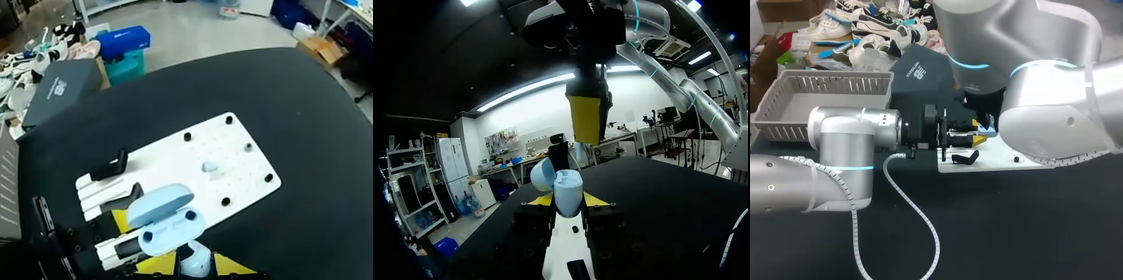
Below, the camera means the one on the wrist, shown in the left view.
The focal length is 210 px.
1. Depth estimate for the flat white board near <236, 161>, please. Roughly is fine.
316 mm
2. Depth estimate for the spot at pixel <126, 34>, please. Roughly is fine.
1185 mm
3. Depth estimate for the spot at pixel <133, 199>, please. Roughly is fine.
258 mm
